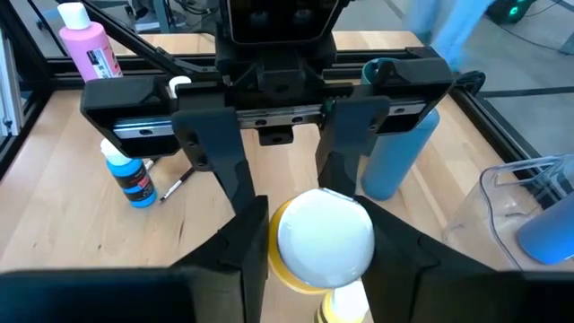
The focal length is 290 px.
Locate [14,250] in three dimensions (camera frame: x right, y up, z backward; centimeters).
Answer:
(-29.6, -10.1, -31.6)

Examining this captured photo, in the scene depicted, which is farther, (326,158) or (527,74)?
(527,74)

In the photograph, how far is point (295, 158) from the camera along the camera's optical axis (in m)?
0.43

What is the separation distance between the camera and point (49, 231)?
1.088 feet

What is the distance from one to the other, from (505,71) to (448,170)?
2.42 metres

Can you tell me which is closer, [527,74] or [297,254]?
[297,254]

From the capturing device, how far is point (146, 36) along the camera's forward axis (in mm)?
622

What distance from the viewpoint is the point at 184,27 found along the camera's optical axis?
6.670ft

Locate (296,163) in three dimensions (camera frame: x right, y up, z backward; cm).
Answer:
(1.5, -0.7, -42.1)

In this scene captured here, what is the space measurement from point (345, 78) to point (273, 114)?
0.44m

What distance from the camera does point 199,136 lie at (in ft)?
0.43

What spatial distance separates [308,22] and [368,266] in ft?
0.35

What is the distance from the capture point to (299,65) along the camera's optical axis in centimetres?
14.0

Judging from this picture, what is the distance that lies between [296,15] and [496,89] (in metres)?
2.50

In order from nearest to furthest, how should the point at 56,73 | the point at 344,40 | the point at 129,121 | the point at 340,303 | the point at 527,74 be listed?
1. the point at 129,121
2. the point at 340,303
3. the point at 56,73
4. the point at 344,40
5. the point at 527,74

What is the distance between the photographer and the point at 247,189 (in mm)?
134

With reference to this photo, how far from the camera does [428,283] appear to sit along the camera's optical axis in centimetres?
5.7

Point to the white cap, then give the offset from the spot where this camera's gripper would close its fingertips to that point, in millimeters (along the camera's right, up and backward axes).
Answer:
[325, 237], offset (0, -2, 32)
